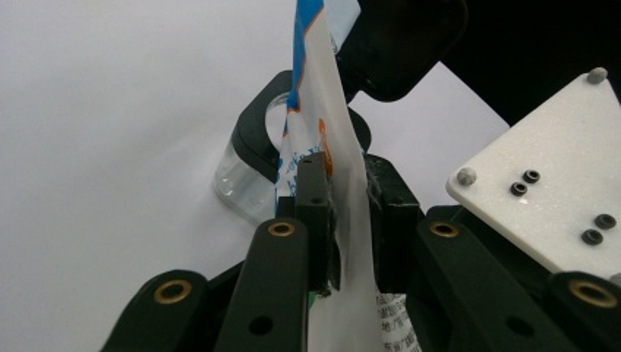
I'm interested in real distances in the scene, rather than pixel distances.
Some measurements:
How far does point (179,77) sit from point (210,241)?

14 cm.

Please determine whether point (182,131) is closer to the camera than point (434,321). Return a boolean.

False

I'd like the distance from the camera to point (352,94).

22 cm.

How far off is point (73,311) from whoever took this picture?

17 cm.

